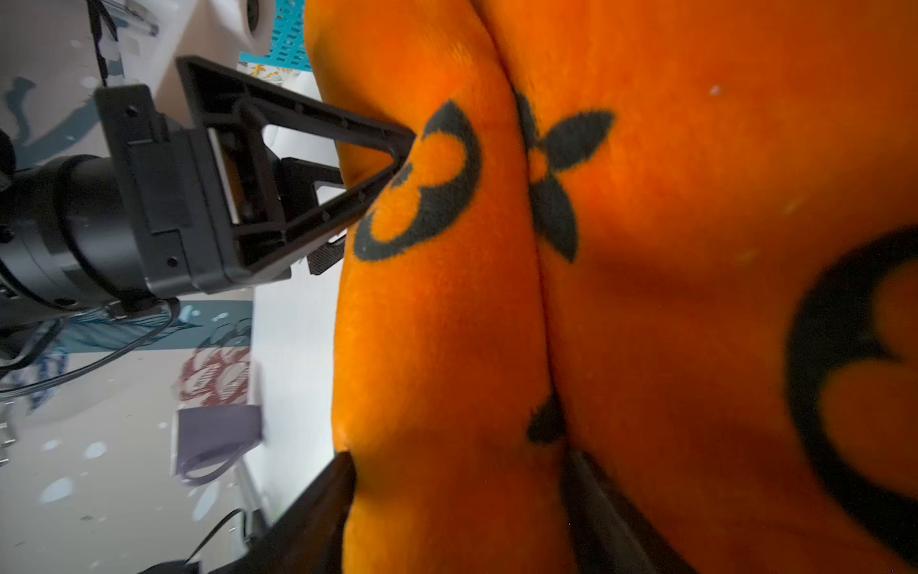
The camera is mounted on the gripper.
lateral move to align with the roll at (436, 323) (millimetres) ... 7 left
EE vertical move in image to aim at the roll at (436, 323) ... up
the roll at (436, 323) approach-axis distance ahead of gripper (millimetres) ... 15
